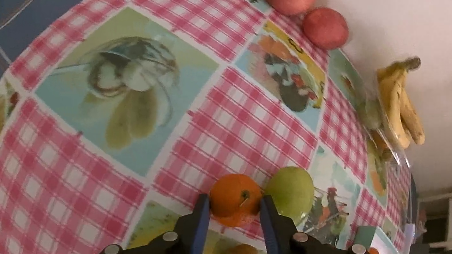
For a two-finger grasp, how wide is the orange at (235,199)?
From the image, the width of the orange at (235,199) is estimated at 0.036 m.
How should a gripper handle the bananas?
Grip them gently, since squeezing too hard would bruise them.
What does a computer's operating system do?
It manages the computer's hardware and lets other programs run on it.
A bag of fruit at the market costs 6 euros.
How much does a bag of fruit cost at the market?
6 euros
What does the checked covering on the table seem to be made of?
Fabric or plastic-coated cloth
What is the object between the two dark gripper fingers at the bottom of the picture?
It is a round orange fruit, which looks like an orange or a mandarin.
